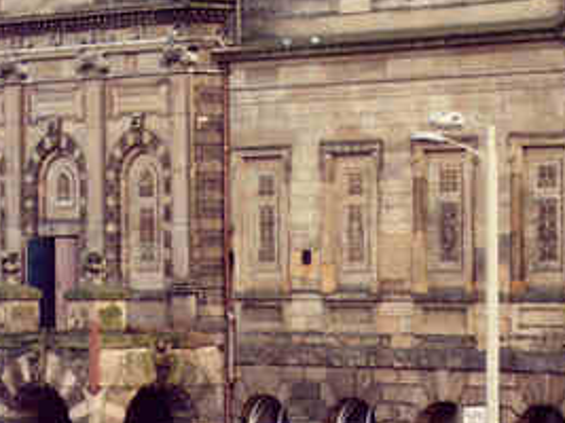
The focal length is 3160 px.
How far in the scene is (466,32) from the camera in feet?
196

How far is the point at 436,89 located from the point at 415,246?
3.06 meters

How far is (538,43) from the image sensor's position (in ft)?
192

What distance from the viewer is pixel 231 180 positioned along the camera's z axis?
64198mm

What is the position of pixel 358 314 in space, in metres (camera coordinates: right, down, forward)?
(1.50, 2.02, 62.14)

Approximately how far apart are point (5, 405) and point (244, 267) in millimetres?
5605

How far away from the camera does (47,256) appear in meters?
67.5

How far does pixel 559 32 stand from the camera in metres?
57.9

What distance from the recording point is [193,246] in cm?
6430

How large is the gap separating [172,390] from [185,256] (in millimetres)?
2728

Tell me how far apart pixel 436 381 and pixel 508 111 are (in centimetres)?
550

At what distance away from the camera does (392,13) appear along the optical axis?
61.4 meters

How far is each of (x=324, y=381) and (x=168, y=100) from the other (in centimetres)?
673

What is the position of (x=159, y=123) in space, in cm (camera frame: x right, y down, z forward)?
(-252, -180, 6471)

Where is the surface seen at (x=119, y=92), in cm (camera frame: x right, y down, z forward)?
(-338, -248, 6540)

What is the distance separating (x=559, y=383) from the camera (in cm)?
5826

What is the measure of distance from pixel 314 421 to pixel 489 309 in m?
16.3

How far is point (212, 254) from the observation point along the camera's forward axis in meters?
64.4
